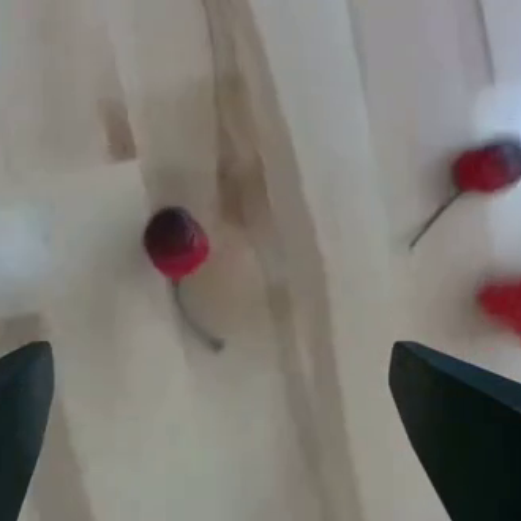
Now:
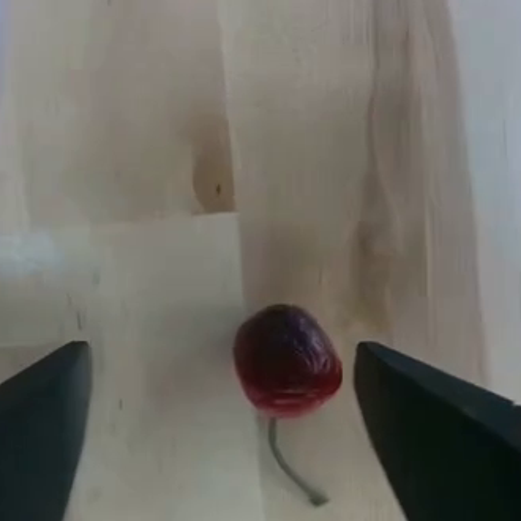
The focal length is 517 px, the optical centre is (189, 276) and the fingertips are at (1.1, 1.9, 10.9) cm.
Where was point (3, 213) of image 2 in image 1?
out of view
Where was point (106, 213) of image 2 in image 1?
[52, 166]
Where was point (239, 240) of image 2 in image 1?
[140, 176]
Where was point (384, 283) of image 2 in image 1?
[239, 196]
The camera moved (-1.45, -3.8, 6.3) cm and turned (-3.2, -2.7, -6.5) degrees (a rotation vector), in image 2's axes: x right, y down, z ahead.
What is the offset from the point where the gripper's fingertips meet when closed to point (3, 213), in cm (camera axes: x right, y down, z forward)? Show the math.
In image 1: out of view, so can't triangulate
Depth by eye: about 10.7 cm
Right of the camera = (x - centre x) * depth / focal length = (3 - 189) * 10.7 / 517 = -3.8 cm
Down from the camera = (y - centre y) * depth / focal length = (213 - 276) * 10.7 / 517 = -1.3 cm
From the fingertips = (right, down, depth) - fingertips = (-3.8, -1.3, 10.7) - (1.1, 1.9, 10.9) = (-4.9, -3.2, -0.2) cm
Between the fingers? no
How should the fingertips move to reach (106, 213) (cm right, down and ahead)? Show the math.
In image 1: (52, 166)
Lens distortion: small
Without the rotation = (52, 166) rotated by (3.2, 2.7, 6.5) degrees = (91, 123)
Parallax in y = 123 - 213 = -90 px
Pixels from centre = 123 - 276 = -153 px
Depth = (focal length * move down - pixels from centre * move ahead) / parallax = (517 * (-3.8) - (-153) * 6.3) / (-90) = (-1964.6 - (-963.9)) / (-90) = -1000.7 / (-90) = 11.1 cm
Right of the camera = (x - centre x) * depth / focal length = (106 - 189) * 11.1 / 517 = -1.8 cm
Down from the camera = (y - centre y) * depth / focal length = (213 - 276) * 11.1 / 517 = -1.4 cm
From the fingertips = (right, down, depth) - fingertips = (-1.8, -1.4, 11.1) - (1.1, 1.9, 10.9) = (-2.9, -3.3, 0.2) cm
Between the fingers? no
